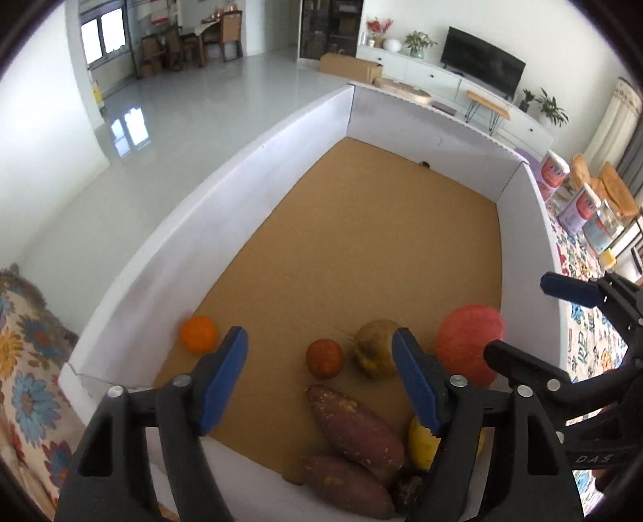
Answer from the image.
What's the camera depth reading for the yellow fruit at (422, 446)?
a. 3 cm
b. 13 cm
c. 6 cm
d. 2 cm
b

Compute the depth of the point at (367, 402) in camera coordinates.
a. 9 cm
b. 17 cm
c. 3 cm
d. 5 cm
b

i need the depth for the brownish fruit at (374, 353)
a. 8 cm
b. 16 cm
b

